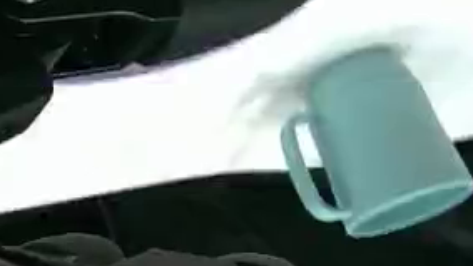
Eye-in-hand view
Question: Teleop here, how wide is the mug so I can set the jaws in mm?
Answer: 94 millimetres

